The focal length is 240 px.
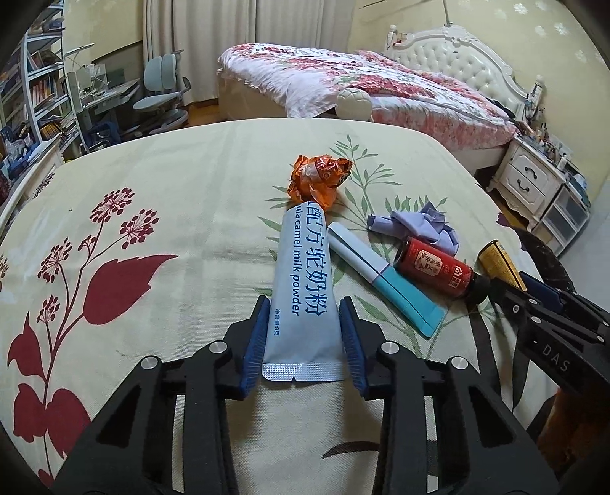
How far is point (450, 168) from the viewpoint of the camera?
0.26m

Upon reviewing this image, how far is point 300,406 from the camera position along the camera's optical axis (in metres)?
0.09

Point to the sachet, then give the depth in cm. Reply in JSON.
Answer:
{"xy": [302, 289], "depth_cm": 11.0}

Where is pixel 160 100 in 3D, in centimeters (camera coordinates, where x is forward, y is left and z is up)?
(145.3, 125.8, 125.8)

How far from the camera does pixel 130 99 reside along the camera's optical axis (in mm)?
1500

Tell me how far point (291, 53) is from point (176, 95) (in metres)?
1.07

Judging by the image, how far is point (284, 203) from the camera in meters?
0.18

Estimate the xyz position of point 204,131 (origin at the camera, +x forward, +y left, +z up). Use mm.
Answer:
(272, 137, 155)

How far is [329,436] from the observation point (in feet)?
0.27

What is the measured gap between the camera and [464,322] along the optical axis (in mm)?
123

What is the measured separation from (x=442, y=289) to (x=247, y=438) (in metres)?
0.14

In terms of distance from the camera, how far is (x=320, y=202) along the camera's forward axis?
15.0 cm

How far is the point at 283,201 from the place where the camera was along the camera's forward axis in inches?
7.12

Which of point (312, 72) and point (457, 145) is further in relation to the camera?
point (457, 145)

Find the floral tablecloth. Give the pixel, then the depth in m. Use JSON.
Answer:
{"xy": [183, 182], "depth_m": 0.193}

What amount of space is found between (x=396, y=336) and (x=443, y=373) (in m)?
0.05

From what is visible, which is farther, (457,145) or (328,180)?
(457,145)

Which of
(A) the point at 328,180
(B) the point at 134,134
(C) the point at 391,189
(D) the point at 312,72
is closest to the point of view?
(A) the point at 328,180

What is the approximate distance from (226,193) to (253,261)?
2.98 inches
